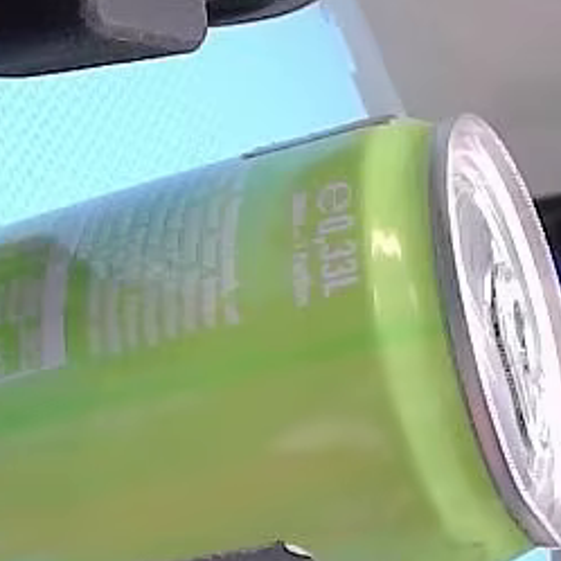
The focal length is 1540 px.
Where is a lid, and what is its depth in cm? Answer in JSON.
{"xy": [514, 350], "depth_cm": 17.2}
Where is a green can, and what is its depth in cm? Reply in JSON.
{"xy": [262, 379], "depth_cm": 16.4}
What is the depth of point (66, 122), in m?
0.388
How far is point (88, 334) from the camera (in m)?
0.174
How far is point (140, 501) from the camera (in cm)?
17.5
